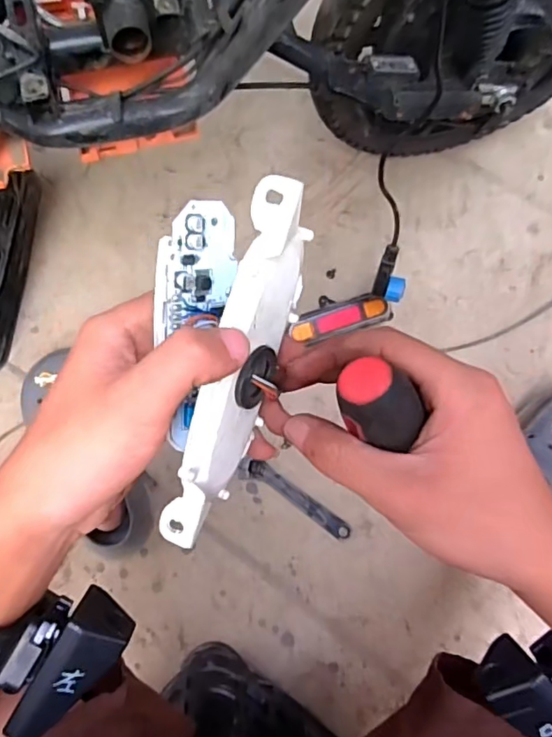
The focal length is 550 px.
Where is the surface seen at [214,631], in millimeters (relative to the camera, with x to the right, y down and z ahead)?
(-79, 333, 671)

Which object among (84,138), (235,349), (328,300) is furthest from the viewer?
(328,300)

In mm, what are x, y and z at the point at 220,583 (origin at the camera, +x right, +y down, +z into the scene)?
(-73, 278, 686)

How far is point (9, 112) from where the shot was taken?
1.673 ft

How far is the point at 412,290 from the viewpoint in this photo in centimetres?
80.8

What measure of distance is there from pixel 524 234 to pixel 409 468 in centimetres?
72.1

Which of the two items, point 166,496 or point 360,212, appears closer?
point 166,496

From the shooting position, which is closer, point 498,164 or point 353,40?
point 353,40

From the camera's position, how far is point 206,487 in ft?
0.80

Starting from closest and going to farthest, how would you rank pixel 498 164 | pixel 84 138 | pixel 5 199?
pixel 84 138
pixel 5 199
pixel 498 164

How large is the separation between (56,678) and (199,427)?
0.13m

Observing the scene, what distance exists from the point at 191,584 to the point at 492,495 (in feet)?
1.81

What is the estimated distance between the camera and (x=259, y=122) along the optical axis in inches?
33.09

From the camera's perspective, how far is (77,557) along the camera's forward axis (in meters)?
0.67

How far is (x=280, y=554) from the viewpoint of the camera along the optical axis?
697 mm

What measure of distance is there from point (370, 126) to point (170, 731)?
720mm

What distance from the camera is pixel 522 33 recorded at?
2.012ft

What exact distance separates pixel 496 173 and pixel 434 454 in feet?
2.47

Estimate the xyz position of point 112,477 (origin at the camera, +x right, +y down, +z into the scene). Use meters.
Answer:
(-0.061, 0.041, 0.199)

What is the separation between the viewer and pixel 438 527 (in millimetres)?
222

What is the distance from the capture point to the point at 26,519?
202 millimetres

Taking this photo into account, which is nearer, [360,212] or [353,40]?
[353,40]

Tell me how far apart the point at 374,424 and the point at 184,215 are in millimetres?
114
